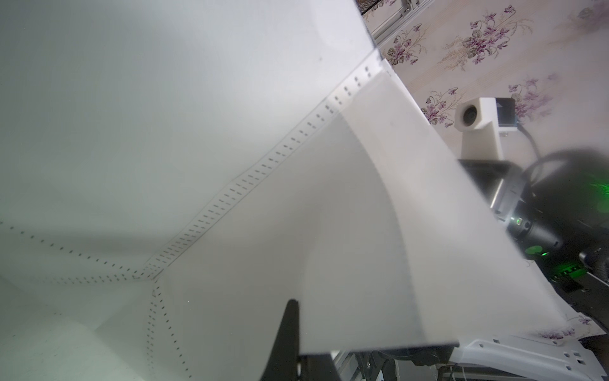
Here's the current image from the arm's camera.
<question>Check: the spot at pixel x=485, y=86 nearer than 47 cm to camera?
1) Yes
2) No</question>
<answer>2) No</answer>
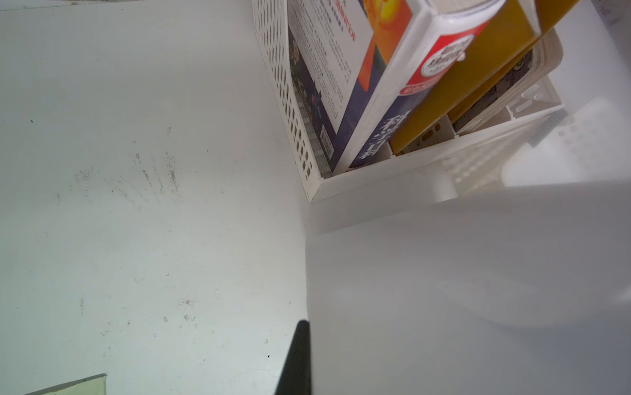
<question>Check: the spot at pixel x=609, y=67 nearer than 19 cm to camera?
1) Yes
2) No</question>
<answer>2) No</answer>
